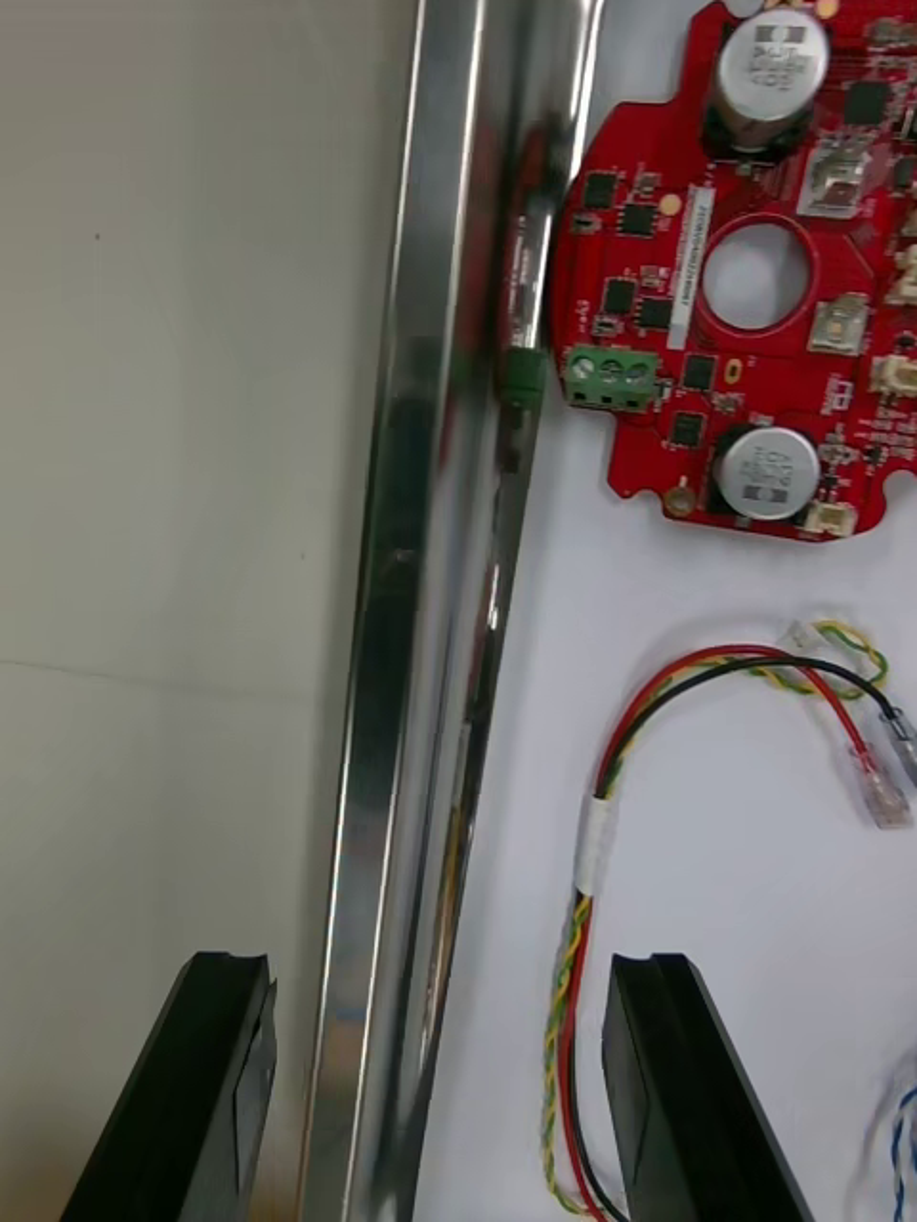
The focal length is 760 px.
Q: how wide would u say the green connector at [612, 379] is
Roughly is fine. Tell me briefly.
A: Roughly 11 millimetres.
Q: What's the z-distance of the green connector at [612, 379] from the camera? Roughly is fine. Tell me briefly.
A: Roughly 141 millimetres.
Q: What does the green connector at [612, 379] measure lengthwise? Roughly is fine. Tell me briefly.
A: Around 17 millimetres long.
